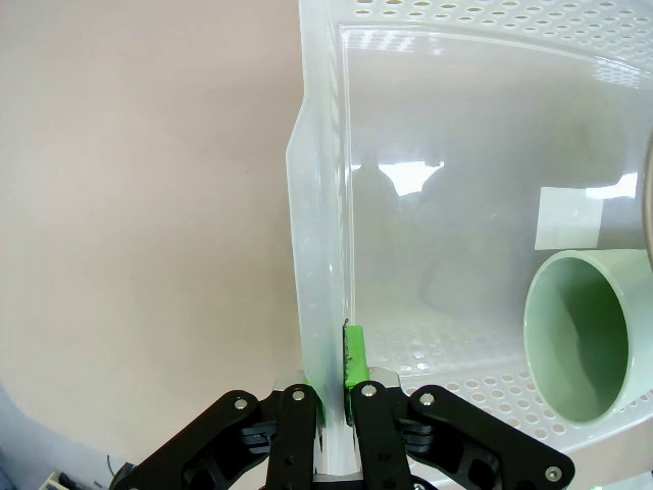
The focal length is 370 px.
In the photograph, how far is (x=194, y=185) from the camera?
21.8cm

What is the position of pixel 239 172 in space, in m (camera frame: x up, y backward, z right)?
(0.046, -0.212, -0.052)

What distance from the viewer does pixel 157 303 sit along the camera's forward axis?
25.0cm

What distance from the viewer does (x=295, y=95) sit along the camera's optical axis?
0.194 meters

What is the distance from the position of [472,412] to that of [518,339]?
16.1 cm

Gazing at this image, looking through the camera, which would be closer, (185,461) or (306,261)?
(185,461)

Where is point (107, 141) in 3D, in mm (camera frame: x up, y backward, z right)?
(75, -215, -150)

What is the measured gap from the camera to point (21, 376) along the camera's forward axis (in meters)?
0.321

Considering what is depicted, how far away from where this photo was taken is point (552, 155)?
0.606ft

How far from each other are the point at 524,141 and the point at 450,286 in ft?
0.318

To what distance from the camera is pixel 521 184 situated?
0.629 feet

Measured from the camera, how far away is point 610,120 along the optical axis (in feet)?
0.575

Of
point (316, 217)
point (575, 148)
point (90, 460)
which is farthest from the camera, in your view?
point (90, 460)

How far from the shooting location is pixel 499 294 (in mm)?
213

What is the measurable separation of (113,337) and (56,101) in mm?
196

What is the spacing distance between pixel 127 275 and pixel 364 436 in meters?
0.226

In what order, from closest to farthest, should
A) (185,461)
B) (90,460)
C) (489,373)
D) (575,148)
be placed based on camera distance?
(185,461) → (575,148) → (489,373) → (90,460)

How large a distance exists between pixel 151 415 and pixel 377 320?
234 millimetres

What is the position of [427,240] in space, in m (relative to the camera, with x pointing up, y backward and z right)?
(0.006, -0.208, 0.058)

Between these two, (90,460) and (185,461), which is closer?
(185,461)

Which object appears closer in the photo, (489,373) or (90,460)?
(489,373)

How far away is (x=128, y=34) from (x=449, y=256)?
0.250 m

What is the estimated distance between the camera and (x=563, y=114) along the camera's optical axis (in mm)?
177
